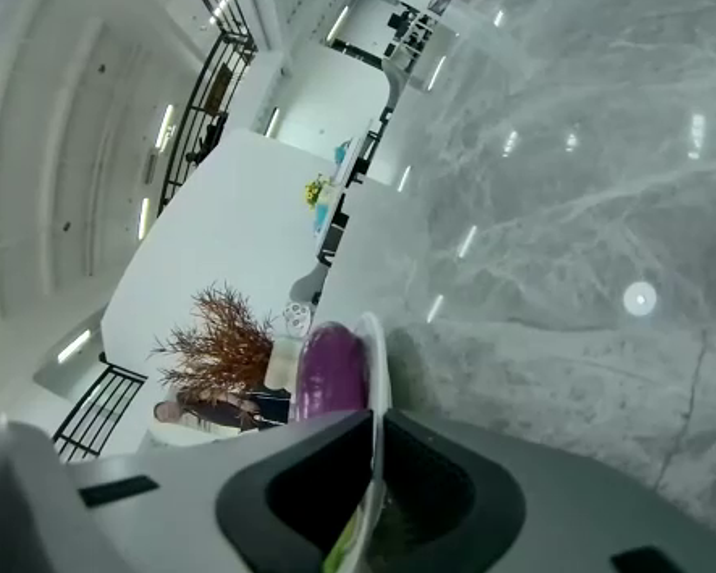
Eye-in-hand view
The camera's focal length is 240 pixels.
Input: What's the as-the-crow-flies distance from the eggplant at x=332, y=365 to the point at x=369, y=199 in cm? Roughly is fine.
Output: 34 cm
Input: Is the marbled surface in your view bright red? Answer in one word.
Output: No
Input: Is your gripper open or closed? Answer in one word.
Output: Closed
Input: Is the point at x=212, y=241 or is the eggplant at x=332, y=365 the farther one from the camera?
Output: the point at x=212, y=241
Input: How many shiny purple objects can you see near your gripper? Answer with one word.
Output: One
